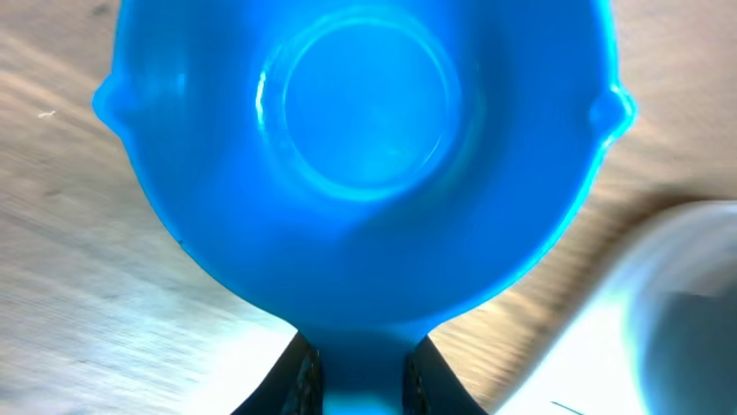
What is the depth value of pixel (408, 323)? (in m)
0.074
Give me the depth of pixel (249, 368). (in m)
0.208
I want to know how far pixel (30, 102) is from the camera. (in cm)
15.6
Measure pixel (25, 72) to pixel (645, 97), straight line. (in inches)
11.8
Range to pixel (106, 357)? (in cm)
19.2
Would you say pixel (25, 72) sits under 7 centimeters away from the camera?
No.
